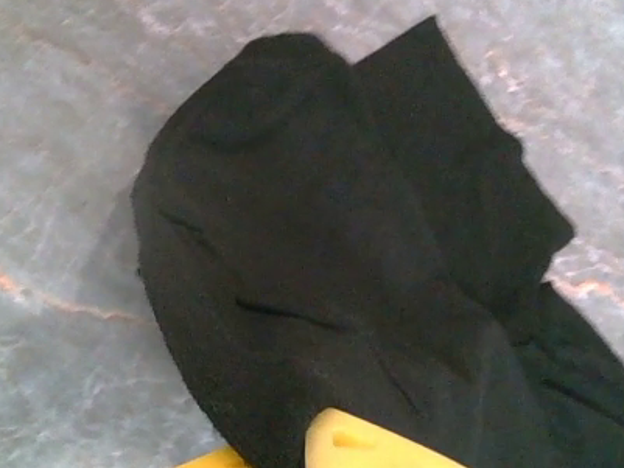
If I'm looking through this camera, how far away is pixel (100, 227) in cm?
The depth of pixel (100, 227) is 33.5cm.
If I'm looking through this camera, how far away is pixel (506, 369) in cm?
The depth of pixel (506, 369) is 41.7cm.
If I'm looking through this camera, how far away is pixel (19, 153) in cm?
The depth of pixel (19, 153) is 32.3cm.
